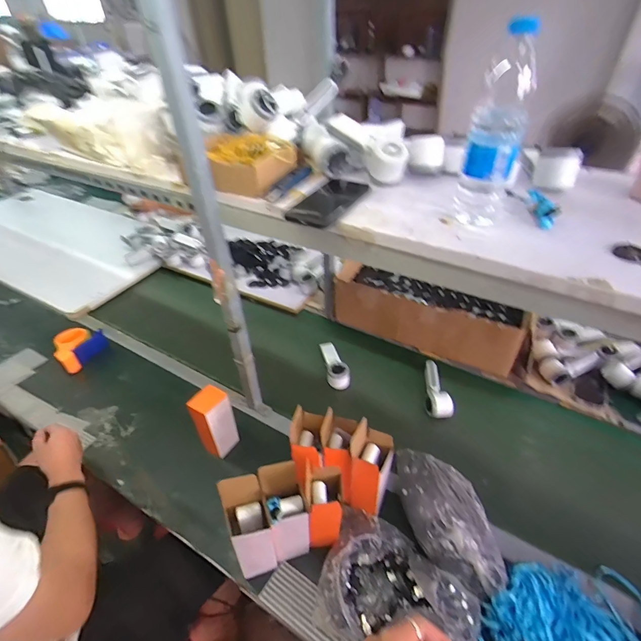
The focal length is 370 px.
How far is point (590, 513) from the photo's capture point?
0.996 meters

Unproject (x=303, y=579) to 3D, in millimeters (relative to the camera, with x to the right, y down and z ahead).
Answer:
(-34, 501, 714)

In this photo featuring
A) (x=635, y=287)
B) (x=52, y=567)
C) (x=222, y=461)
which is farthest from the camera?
(x=222, y=461)

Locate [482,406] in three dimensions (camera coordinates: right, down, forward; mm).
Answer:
(488, 261, 1116)

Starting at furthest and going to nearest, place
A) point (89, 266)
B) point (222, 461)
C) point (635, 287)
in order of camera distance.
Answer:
point (89, 266) → point (222, 461) → point (635, 287)

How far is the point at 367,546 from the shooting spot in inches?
28.64

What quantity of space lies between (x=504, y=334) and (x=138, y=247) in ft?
5.055

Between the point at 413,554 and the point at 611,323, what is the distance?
570 mm

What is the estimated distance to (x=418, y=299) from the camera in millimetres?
1269

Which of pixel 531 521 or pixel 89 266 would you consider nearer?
pixel 531 521

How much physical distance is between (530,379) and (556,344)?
170mm

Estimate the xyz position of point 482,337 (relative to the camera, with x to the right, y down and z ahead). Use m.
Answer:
(0.478, 0.051, 1.088)

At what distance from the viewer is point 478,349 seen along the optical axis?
1123mm

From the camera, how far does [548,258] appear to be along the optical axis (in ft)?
1.663

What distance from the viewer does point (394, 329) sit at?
121.6cm

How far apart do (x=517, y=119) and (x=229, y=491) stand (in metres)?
0.679

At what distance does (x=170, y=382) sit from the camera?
109.6 centimetres

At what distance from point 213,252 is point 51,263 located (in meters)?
1.460

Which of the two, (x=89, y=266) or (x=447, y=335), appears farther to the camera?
(x=89, y=266)

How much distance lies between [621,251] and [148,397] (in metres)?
1.101

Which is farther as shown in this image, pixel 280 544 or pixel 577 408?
pixel 577 408

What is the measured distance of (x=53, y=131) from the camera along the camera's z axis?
2.729 feet

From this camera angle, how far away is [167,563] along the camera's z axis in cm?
80.1
